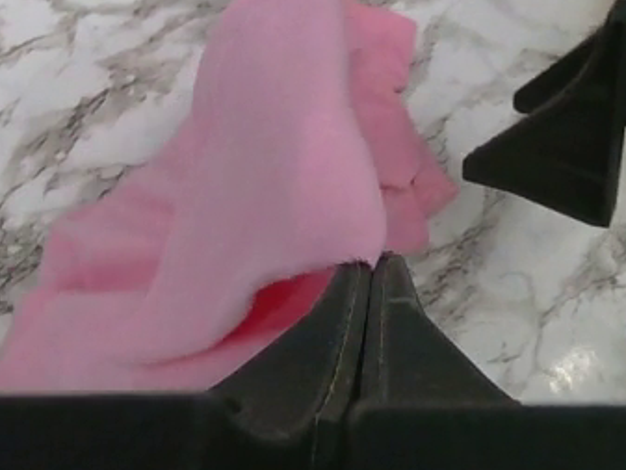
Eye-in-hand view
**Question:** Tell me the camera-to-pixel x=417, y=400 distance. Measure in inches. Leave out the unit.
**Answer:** 3.0

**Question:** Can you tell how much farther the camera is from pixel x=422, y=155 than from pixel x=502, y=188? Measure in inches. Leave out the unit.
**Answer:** 4.9

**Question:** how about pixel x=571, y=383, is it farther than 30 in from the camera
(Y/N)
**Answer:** N.

